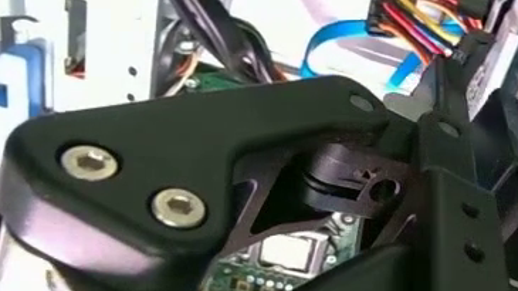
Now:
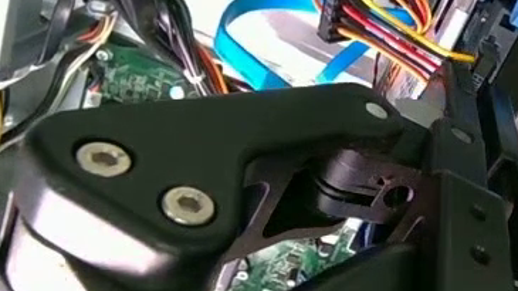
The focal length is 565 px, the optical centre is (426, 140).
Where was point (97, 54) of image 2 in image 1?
[186, 83]
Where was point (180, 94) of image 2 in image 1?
hidden
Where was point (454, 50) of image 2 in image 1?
[512, 67]
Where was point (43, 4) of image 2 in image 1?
hidden
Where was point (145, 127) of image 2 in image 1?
on the gripper
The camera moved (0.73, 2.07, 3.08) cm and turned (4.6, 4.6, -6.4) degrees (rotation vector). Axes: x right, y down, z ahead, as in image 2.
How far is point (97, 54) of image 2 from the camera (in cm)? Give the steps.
Match in image 1: (186, 83)
Lens distortion: small
Corrected for the turn = (186, 83) rotated by (-4.6, -4.6, 6.4) degrees = (138, 97)
Shift in y = 97 - 54 = 43 px
Pixels from centre = 97 - 140 = -43 px
Depth = (focal length * move down - pixels from centre * move ahead) / shift = (565 * 2.07 - (-43) * 3.08) / 43 = (1169.55 - (-132.44)) / 43 = 1301.99 / 43 = 30.3 cm
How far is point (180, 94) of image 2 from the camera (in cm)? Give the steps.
Match in image 1: hidden, so can't triangulate
Depth ≈ 31.0 cm
